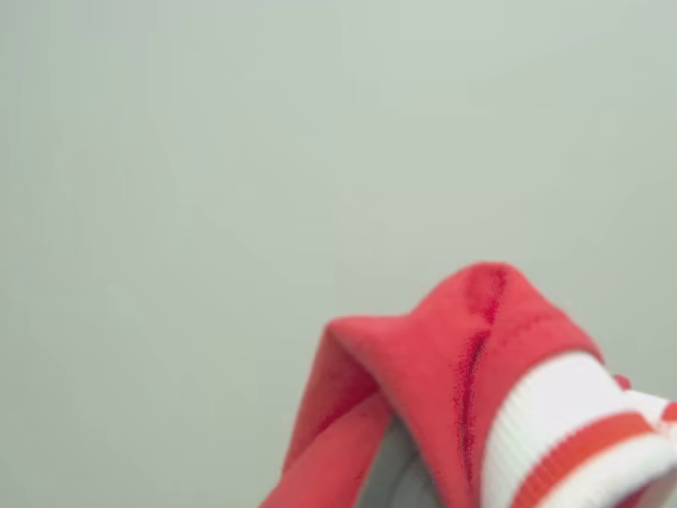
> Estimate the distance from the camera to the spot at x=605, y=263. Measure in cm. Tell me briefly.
Depth: 58.7 cm.
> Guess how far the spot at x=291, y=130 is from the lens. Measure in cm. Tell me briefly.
It's about 61.1 cm away.
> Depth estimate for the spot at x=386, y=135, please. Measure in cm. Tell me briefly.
The spot at x=386, y=135 sits about 59.9 cm away.
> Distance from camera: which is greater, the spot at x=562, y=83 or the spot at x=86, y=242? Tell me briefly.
The spot at x=86, y=242 is deeper.
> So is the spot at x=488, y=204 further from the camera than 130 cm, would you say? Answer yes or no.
No.
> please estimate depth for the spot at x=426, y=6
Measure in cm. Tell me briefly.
It's 57.3 cm away.
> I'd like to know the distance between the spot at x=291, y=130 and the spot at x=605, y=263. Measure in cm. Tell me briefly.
Close to 35.5 cm.
